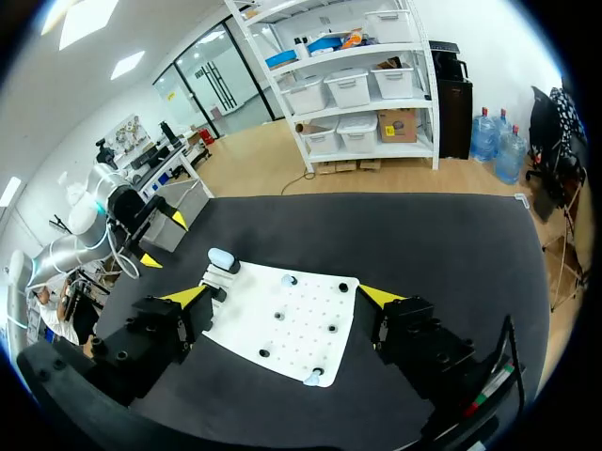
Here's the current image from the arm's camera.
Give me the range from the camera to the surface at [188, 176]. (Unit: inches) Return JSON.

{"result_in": 129.5}

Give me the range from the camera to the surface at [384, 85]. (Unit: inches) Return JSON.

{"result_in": 39.8}

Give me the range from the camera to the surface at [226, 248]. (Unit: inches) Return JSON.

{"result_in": 16.6}

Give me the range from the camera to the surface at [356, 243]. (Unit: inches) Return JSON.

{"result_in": 12.2}

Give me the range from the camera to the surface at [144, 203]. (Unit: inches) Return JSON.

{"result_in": 12.9}

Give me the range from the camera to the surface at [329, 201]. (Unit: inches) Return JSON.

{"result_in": 15.8}

